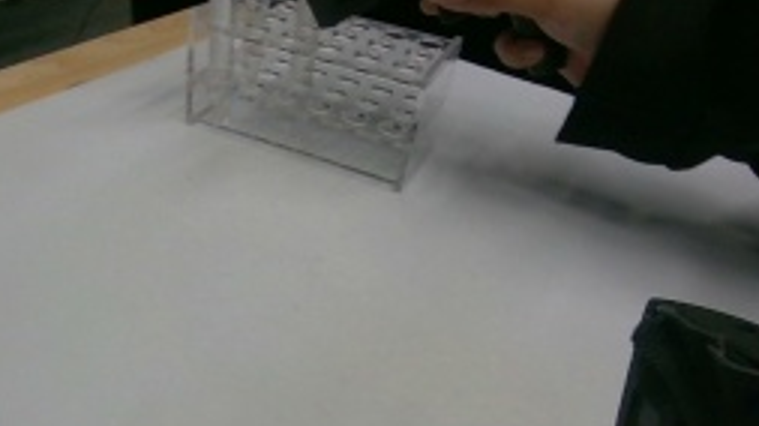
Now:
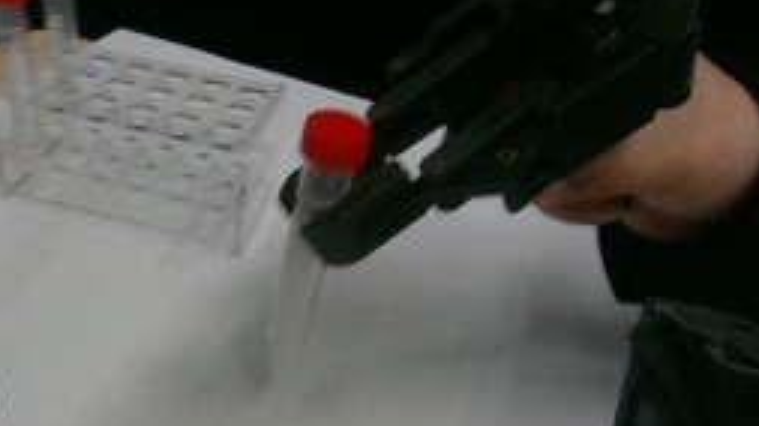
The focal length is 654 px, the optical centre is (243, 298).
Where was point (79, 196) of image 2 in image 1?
[257, 126]
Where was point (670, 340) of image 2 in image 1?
on the gripper
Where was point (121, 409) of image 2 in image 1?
[291, 294]
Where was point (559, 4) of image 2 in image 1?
out of view
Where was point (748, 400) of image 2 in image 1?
on the gripper
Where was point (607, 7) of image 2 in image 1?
out of view
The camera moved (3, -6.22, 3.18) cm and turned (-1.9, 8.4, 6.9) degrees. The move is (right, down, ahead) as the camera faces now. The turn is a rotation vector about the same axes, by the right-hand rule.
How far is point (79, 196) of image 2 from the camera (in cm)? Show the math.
Same point in image 1: (257, 126)
Lens distortion: small
Without the rotation = (257, 126) rotated by (1.9, -8.4, -6.9) degrees = (138, 106)
Shift in y = 106 - 196 = -90 px
Pixels from centre = 106 - 298 = -192 px
Depth = (focal length * move down - pixels from centre * move ahead) / shift = (654 * (-6.22) - (-192) * 3.18) / (-90) = (-4067.88 - (-610.56)) / (-90) = -3457.32 / (-90) = 38.4 cm
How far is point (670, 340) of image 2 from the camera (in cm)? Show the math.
Same point in image 1: it moves with the camera, so can't triangulate
Estimated depth ~ 7.7 cm
